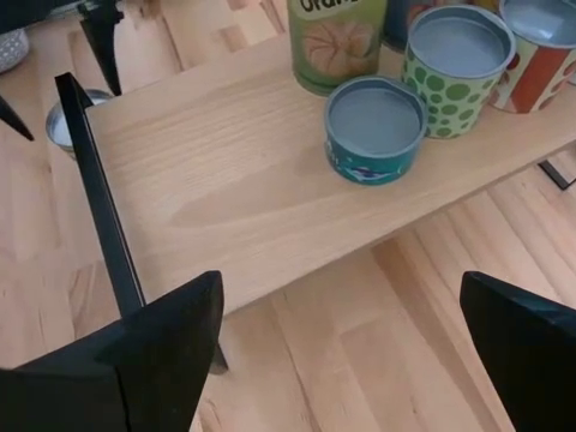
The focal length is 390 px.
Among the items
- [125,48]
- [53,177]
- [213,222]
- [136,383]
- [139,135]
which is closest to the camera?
[136,383]

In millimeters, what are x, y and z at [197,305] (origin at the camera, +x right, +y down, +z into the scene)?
(-20, 20, 87)

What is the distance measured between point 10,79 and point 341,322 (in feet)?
1.74

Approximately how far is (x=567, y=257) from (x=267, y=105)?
324 millimetres

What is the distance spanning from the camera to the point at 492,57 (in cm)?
22.5

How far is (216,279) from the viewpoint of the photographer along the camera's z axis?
0.10m

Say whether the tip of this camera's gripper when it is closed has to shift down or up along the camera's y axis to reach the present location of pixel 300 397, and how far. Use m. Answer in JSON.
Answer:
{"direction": "down", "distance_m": 0.137}

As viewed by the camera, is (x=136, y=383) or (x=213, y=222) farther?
(x=213, y=222)

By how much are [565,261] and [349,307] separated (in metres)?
0.22

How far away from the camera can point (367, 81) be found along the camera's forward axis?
0.25m

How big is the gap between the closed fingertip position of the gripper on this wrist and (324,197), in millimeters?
150

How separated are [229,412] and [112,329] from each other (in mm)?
300

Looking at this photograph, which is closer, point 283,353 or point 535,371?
point 535,371

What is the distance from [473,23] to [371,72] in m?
0.07

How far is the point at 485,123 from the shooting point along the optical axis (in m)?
0.27

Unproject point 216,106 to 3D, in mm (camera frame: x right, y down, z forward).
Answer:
(-53, -82, 296)

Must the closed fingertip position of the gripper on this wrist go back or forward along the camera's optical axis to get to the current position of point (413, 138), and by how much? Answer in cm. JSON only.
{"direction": "forward", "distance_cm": 12.6}

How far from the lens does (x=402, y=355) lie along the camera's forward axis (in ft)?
1.11

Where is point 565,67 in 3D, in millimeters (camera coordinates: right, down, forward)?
(171, -91, 229)

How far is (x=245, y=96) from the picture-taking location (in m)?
0.30

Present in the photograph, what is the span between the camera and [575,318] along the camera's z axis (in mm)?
72

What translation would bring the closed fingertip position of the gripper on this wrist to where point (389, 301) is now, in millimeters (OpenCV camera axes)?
(79, 62, 254)

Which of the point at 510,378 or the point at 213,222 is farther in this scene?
the point at 213,222

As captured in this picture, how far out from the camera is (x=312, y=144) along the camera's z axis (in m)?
0.27

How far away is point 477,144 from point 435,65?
67 mm

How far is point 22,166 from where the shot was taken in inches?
18.46

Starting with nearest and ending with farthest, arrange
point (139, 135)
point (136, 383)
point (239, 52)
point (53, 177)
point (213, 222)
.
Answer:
point (136, 383)
point (213, 222)
point (139, 135)
point (239, 52)
point (53, 177)
